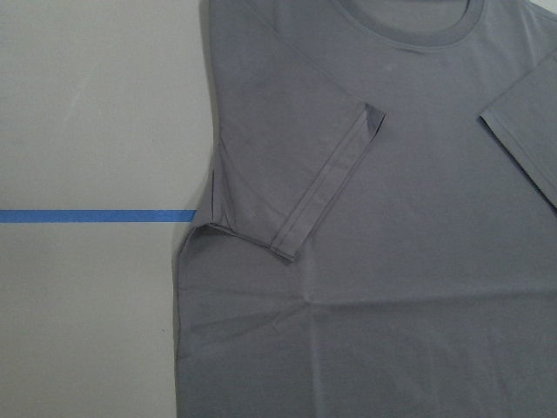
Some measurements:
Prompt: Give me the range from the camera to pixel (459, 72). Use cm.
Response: 42.7 cm

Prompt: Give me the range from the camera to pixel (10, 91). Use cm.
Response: 32.5 cm

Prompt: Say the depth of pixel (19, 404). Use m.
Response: 0.276 m

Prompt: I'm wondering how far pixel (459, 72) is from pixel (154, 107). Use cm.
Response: 31.3 cm

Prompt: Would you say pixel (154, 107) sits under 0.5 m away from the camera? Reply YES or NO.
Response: YES

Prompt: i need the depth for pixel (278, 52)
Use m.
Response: 0.385 m

